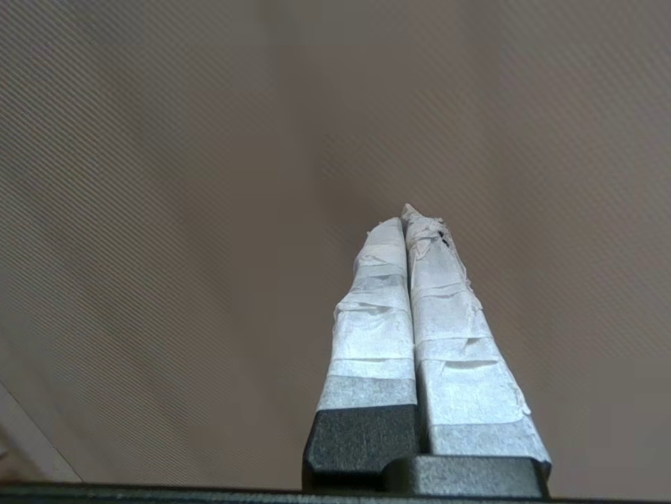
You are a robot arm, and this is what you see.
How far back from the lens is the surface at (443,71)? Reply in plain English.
The camera is 217 mm from the surface at (443,71).
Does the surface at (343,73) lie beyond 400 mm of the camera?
no
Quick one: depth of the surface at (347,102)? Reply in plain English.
Roughly 221 mm from the viewpoint.
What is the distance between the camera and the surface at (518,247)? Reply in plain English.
It's roughly 239 mm from the lens.
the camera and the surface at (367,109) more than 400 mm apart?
no
